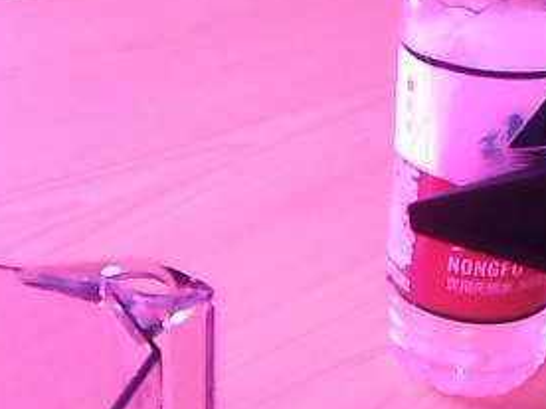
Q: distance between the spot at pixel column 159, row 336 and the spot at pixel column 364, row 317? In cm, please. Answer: ~19 cm.
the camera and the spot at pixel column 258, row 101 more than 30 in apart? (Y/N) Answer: N.
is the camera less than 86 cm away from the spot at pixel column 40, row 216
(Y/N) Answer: Y.
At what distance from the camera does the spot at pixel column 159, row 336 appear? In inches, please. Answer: ~8 in.
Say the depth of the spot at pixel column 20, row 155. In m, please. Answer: ~0.53 m.
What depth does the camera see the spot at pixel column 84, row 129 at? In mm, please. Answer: ~561 mm.
